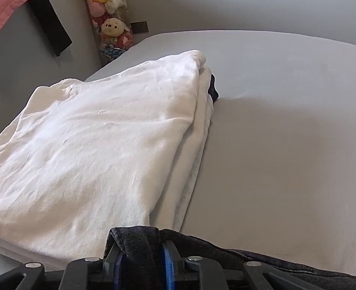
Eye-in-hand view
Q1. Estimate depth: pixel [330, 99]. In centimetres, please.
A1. about 46.2 cm

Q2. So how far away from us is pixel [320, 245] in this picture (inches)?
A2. about 9.1 in

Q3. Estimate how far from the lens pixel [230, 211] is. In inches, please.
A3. about 11.1 in

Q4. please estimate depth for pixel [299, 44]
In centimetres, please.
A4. about 77.2 cm

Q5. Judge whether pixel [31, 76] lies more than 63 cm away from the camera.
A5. yes

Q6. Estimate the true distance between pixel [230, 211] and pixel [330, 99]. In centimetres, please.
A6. about 34.6 cm

